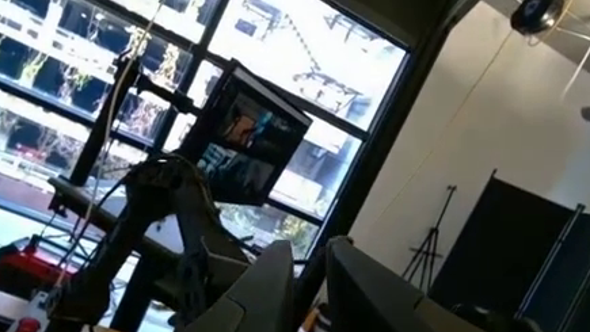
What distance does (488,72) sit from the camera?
11.942 feet

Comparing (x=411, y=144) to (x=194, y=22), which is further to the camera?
(x=411, y=144)

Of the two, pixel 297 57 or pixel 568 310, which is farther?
pixel 297 57

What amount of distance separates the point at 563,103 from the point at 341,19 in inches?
79.19

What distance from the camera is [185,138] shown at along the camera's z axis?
1016 millimetres

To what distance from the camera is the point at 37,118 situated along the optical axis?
311.3 centimetres

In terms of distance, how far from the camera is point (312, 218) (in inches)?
148.23

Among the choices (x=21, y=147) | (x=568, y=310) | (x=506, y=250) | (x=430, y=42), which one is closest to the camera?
(x=430, y=42)

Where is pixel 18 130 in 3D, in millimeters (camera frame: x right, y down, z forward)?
(-2036, -260, 3088)

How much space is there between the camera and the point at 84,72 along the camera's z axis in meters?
3.166

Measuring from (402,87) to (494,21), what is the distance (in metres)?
3.295

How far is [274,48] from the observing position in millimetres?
3492

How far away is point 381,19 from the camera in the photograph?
3587 millimetres

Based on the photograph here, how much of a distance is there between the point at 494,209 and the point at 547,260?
431 mm

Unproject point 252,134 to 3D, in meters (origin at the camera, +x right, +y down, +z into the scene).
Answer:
(-0.120, -0.086, 1.232)

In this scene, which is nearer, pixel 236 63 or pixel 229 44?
pixel 236 63

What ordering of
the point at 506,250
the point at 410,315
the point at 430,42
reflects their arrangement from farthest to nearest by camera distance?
the point at 506,250 > the point at 430,42 > the point at 410,315

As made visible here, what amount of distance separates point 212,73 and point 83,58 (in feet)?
3.117

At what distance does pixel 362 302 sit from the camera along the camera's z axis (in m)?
0.076

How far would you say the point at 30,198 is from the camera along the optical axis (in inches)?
124.09

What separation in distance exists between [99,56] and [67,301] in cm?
290.5

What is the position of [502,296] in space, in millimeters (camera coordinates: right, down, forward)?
(1263, 799, 2735)

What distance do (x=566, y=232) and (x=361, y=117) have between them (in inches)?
67.55
